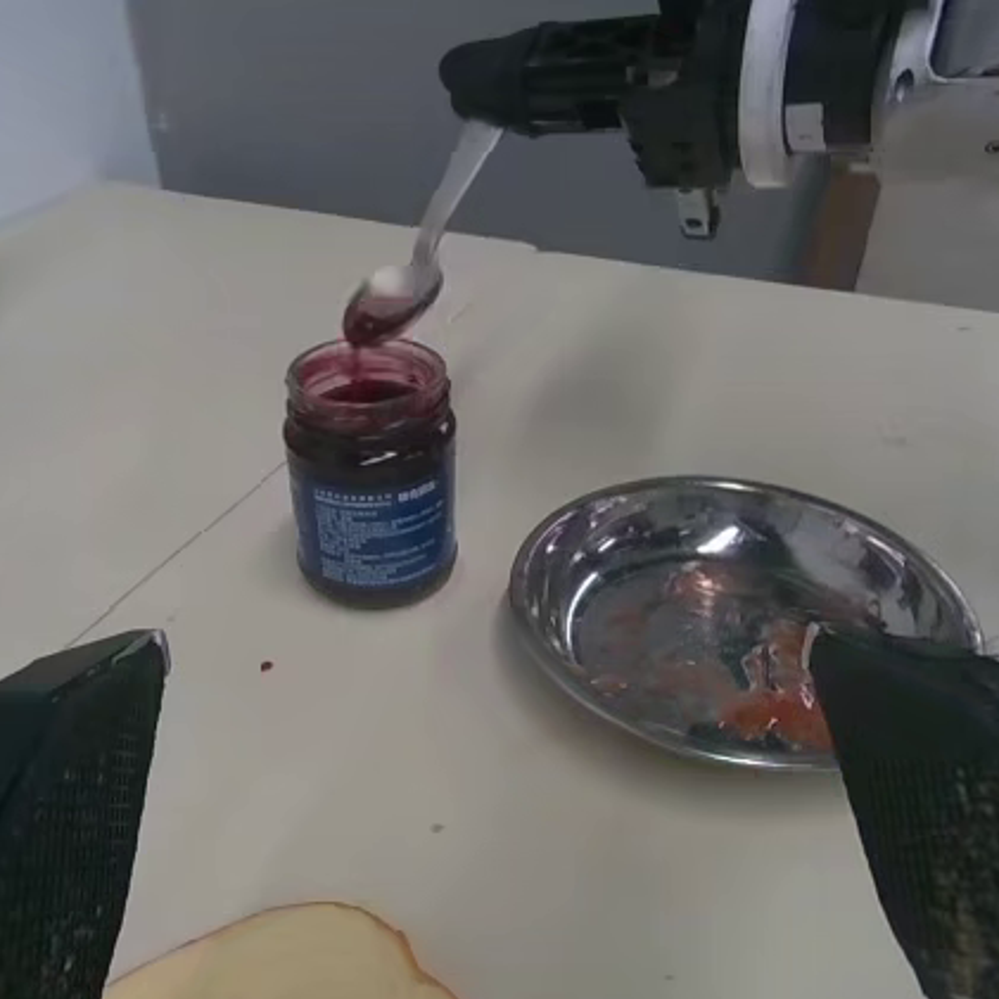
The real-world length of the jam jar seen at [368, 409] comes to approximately 8.6 cm.
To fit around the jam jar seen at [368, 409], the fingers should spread 5.2 cm.
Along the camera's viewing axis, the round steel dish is 31.8 cm out.
